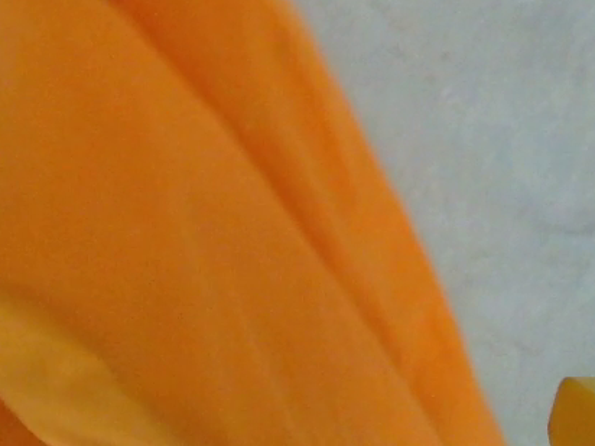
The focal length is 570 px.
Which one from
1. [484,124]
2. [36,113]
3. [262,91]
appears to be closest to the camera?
[36,113]

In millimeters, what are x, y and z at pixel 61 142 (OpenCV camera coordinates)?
(-43, -15, 100)

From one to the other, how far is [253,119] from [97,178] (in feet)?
0.152

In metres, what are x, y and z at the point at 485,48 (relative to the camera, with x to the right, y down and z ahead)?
(0.062, -0.058, 0.188)

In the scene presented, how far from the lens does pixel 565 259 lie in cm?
24.9

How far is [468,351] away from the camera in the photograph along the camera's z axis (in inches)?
8.78

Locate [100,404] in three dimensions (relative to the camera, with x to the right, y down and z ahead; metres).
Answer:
(-0.038, 0.035, 0.110)

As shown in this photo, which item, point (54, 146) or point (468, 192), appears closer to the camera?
point (54, 146)

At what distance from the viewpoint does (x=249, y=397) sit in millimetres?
132

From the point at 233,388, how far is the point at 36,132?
69 mm

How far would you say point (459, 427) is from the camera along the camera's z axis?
0.227 metres

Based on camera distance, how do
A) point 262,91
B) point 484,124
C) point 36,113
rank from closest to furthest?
point 36,113
point 262,91
point 484,124

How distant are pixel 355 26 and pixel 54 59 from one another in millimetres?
87

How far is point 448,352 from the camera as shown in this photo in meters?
0.215

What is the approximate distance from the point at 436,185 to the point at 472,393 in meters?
0.091

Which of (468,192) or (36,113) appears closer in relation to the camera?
(36,113)

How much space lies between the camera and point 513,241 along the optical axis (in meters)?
0.223

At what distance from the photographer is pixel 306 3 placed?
0.145 m

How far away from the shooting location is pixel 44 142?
0.323ft

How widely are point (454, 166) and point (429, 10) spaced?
0.052 metres

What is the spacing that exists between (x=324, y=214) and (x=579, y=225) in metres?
0.145

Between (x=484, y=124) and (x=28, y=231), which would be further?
(x=484, y=124)

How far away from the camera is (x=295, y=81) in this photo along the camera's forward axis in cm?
14.7
